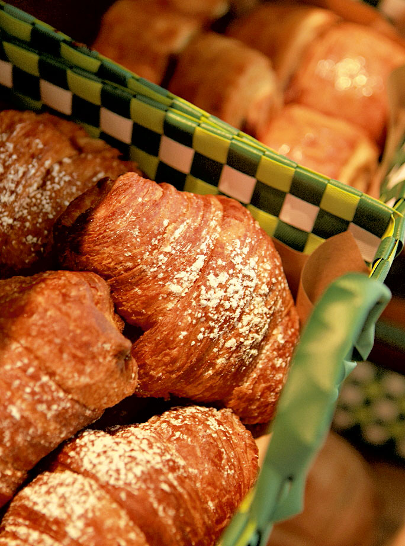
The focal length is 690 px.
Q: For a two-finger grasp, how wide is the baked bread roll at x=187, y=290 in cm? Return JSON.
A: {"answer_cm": 7.2}
